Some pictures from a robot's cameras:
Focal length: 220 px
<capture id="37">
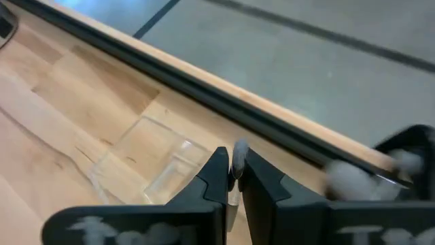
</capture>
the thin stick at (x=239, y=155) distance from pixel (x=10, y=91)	0.356 m
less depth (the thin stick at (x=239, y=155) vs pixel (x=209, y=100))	the thin stick at (x=239, y=155)
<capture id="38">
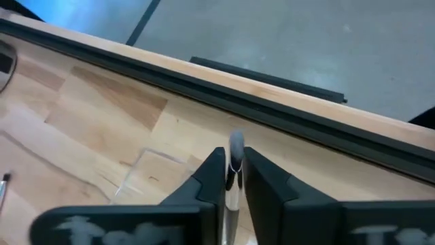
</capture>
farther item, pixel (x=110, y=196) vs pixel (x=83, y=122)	pixel (x=83, y=122)
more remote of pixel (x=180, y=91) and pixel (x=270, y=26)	pixel (x=270, y=26)
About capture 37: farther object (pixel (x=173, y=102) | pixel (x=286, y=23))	pixel (x=286, y=23)
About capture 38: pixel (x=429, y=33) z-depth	0.849 m
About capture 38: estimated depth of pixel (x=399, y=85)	0.816 m
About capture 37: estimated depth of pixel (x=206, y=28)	1.356 m
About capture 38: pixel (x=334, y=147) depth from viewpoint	0.185 m
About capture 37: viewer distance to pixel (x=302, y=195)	0.062 m
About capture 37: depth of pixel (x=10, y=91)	0.297 m
